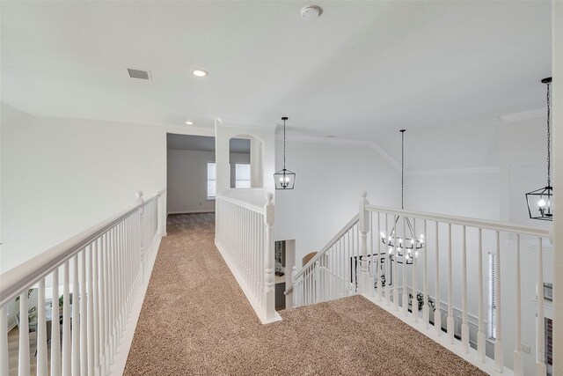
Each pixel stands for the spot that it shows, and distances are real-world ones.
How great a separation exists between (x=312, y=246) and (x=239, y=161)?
15.3 feet

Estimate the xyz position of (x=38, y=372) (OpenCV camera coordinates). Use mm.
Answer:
(-818, 618, 853)

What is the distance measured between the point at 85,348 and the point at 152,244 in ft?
10.0

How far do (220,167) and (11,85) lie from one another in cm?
287

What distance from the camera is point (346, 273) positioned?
3.39 metres

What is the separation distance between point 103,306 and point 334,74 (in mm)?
2917

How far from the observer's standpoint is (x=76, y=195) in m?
4.77

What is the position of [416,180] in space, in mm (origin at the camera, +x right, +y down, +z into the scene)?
(4167, -244, 7824)

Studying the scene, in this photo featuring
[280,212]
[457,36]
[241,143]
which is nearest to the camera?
[457,36]

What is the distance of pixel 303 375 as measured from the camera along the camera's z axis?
62.2 inches

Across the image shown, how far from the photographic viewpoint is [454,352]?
1785 mm

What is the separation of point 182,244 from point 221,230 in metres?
0.86

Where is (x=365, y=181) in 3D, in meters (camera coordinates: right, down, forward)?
(2.57, -0.19, 7.75)

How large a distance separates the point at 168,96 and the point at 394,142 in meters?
5.80

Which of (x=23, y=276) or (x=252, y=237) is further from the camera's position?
(x=252, y=237)

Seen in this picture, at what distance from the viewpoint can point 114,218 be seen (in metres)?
1.70

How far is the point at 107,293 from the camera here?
156cm

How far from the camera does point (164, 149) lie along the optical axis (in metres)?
5.37

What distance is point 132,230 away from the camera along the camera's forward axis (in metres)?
2.39

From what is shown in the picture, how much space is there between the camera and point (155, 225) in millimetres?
4559

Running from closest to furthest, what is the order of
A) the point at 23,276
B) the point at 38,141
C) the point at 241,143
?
1. the point at 23,276
2. the point at 38,141
3. the point at 241,143

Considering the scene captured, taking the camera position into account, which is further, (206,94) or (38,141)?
(38,141)
